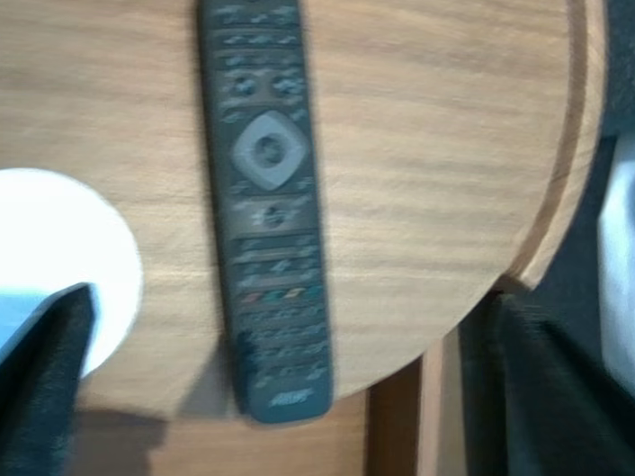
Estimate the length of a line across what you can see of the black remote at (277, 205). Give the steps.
True span ≈ 4.6 cm
Opposite edges: (214, 211), (319, 202)
Span in pixels = sqrt((319 - 214)^2 + (211 - 202)^2) = 105 px
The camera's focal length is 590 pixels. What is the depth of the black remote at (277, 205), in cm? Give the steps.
Distance = focal length * true span / span in pixels = 590 * 4.6 / 105 = 25.8 cm
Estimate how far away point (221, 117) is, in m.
0.245
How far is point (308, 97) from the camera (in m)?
0.254
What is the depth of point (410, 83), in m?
0.294
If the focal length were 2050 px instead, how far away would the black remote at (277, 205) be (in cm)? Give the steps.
Distance = focal length * true span / span in pixels = 2050 * 4.6 / 105 = 89.8 cm
